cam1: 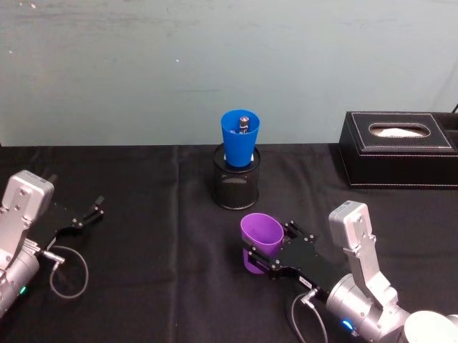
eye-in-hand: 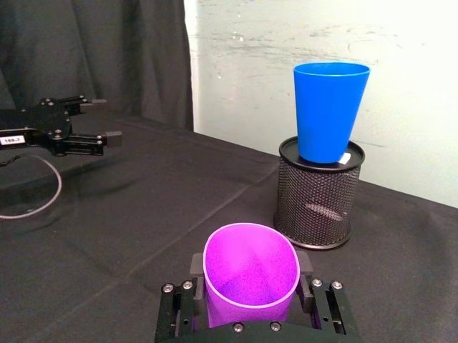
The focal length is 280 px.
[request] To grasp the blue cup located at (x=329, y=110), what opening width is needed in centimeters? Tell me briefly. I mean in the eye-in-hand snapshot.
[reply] Maybe 5.2 cm.
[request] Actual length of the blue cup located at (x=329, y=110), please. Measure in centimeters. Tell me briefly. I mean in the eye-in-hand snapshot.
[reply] Approximately 9.8 cm.
